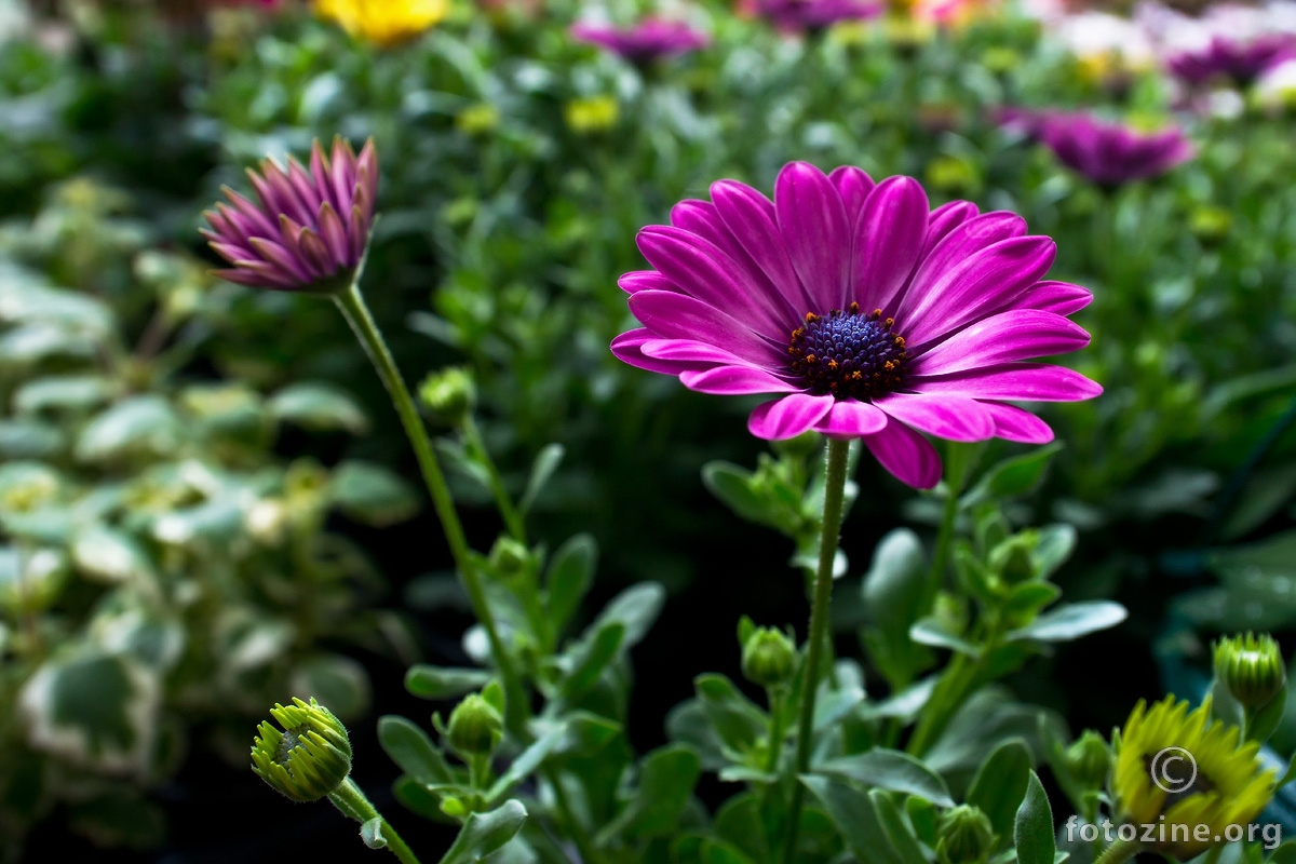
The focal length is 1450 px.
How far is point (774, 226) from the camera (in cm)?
17.9
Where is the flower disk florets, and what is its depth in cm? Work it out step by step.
Location: (848, 354)
Edges: (788, 349), (905, 359)
Size in pixels = sqrt((905 - 788)^2 + (359 - 349)^2) = 117 px
Physical size ≈ 1.5 cm
Depth = focal length * physical size / size in pixels = 1450 * 1.5 / 117 = 18.6 cm
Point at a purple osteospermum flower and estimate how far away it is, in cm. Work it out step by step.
Location: (856, 313)
Edges: (628, 274), (1082, 345)
Size in pixels = sqrt((1082 - 628)^2 + (345 - 274)^2) = 460 px
Physical size ≈ 5.6 cm
Depth = focal length * physical size / size in pixels = 1450 * 5.6 / 460 = 17.7 cm
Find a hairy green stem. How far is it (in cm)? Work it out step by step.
Location: (439, 496)
Edges: (352, 286), (524, 733)
Size in pixels = sqrt((524 - 352)^2 + (733 - 286)^2) = 479 px
Physical size ≈ 6.1 cm
Depth = focal length * physical size / size in pixels = 1450 * 6.1 / 479 = 18.5 cm
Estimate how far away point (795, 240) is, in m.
0.180
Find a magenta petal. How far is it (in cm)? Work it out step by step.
Location: (1012, 383)
Edges: (908, 383), (1101, 387)
Size in pixels = sqrt((1101 - 908)^2 + (387 - 383)^2) = 193 px
Physical size ≈ 2.1 cm
Depth = focal length * physical size / size in pixels = 1450 * 2.1 / 193 = 15.8 cm
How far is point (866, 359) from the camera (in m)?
0.185
